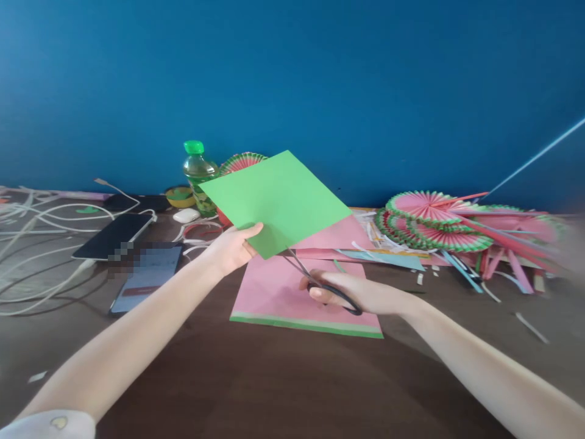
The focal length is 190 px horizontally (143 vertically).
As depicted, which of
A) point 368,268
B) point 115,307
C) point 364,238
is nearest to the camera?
point 115,307

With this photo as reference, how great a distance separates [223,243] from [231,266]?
0.04 meters

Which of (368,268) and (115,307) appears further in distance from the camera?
(368,268)

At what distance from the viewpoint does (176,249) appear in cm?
35.0

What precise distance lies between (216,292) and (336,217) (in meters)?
0.23

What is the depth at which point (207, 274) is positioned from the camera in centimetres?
22.5

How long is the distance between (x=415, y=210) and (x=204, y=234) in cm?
43.8

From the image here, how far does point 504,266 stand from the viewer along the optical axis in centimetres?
41.5

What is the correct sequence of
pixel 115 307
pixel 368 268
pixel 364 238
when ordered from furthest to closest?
pixel 364 238 > pixel 368 268 > pixel 115 307

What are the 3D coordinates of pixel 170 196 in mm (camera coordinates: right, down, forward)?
(-277, -70, 421)

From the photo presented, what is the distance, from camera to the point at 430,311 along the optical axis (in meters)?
0.22

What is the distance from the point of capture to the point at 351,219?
18.81 inches

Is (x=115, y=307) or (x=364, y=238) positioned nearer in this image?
(x=115, y=307)

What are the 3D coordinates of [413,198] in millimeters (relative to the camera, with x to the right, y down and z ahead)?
(265, -62, 455)

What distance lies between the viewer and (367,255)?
15.28 inches

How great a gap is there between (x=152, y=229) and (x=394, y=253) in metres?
0.51

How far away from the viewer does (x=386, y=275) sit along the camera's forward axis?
0.36 meters

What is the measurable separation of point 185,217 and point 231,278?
0.23m

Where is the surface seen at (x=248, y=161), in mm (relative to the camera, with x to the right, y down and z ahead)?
(-90, -156, 392)

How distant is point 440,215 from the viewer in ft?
1.31

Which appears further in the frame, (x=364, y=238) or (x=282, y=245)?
(x=364, y=238)

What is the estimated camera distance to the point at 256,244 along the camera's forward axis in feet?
0.93

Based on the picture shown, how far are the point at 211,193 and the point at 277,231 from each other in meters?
0.12
